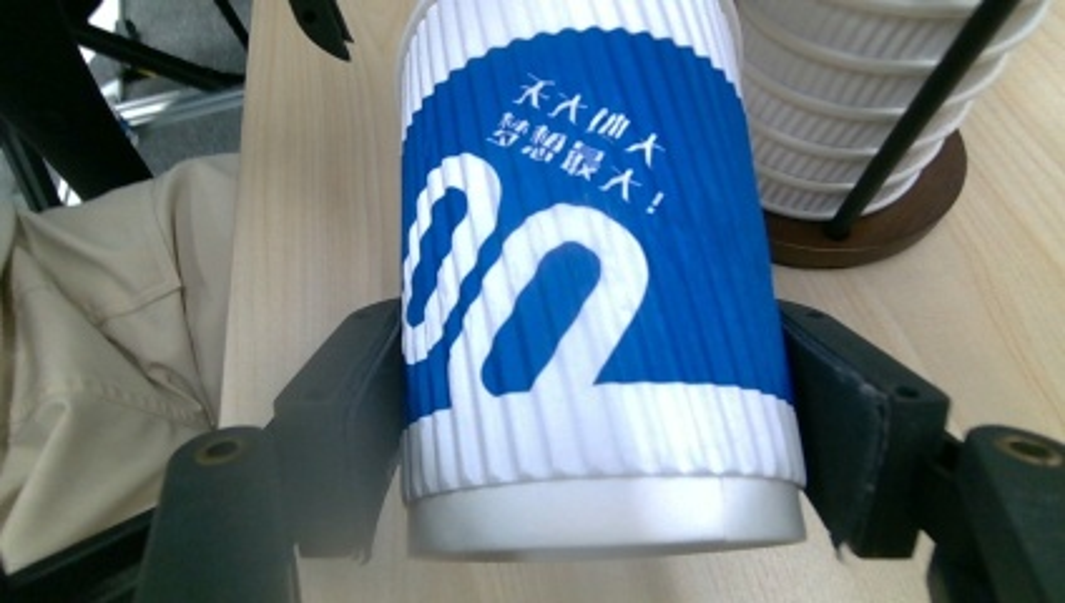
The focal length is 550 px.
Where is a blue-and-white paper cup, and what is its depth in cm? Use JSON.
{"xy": [601, 438], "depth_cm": 5.8}
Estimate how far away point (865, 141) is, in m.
0.15
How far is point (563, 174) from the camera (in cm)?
6.5
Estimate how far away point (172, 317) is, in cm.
29.4
